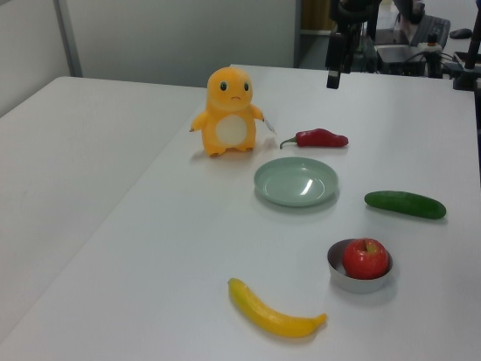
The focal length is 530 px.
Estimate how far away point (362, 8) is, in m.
0.92
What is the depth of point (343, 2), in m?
0.92
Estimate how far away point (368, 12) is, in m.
0.93
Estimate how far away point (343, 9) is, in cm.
92.6
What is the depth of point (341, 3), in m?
0.92
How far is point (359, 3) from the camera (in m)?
0.92
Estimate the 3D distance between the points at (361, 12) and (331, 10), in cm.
5.2
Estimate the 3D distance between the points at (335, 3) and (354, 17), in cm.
4.2
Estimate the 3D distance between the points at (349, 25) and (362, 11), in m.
0.03
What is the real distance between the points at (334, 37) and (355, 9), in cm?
5.8
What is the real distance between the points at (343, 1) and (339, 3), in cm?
0.7
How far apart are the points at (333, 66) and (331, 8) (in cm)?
10.4
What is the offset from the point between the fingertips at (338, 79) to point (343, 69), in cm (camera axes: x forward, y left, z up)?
3.0, -1.6, 2.8
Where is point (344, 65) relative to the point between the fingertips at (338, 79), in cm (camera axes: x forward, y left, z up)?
2.5, -1.7, 3.4
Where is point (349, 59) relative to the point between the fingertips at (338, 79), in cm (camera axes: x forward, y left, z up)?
1.4, -2.4, 4.4
